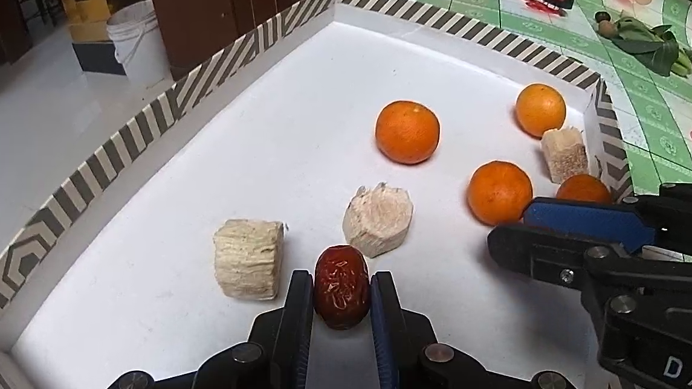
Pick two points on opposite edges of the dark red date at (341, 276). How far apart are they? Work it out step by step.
True size ≈ 2.8 cm
Opposite edges: (341, 246), (341, 329)
Apparent size = 329 − 246 = 83 px
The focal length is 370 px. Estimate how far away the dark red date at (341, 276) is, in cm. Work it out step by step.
Distance from the camera = focal length × true size ÷ apparent size = 370 × 2.8 ÷ 83 = 12.5 cm
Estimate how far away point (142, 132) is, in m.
0.151
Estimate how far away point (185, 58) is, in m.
1.497
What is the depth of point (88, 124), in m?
1.434
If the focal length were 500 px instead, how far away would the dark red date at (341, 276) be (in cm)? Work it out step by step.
Distance from the camera = focal length × true size ÷ apparent size = 500 × 2.8 ÷ 83 = 16.9 cm
